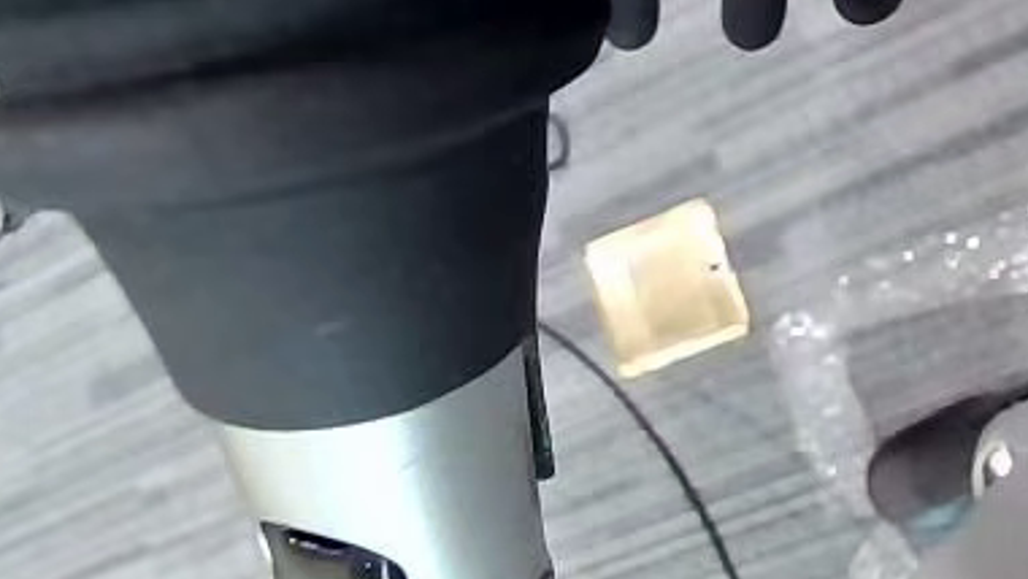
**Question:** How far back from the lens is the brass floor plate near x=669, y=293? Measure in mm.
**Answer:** 643 millimeters

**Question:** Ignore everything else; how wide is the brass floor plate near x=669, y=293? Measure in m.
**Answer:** 0.109 meters

